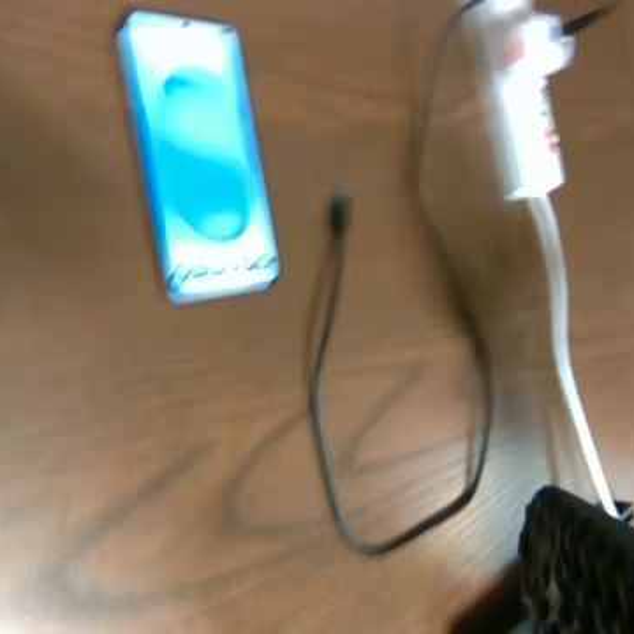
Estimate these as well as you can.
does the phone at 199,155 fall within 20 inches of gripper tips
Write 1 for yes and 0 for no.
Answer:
1
